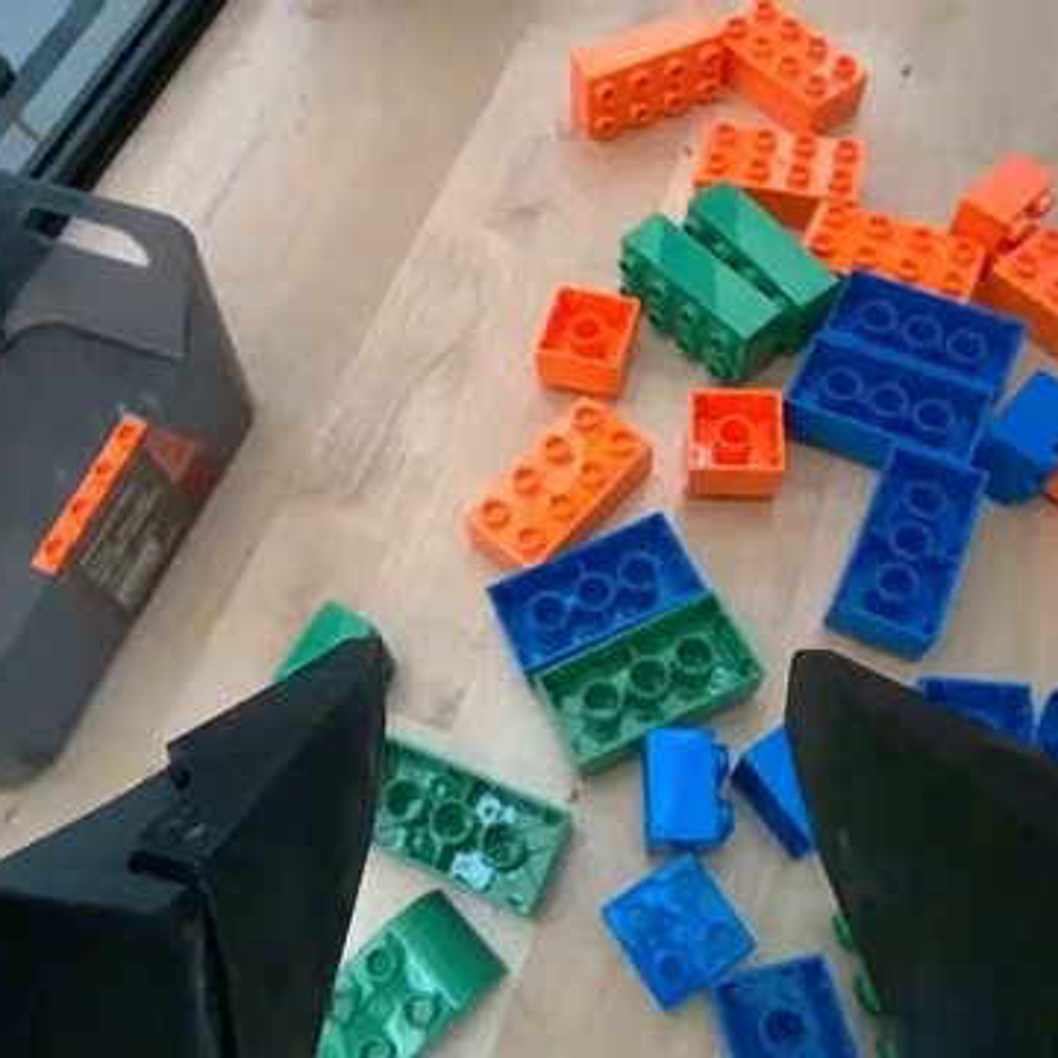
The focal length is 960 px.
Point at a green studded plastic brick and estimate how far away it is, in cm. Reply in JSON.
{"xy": [477, 833], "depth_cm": 29.3}
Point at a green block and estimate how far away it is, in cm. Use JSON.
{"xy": [665, 674], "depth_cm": 29.8}
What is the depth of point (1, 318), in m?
0.400
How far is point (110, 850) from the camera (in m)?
0.063
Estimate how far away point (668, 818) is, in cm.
27.4
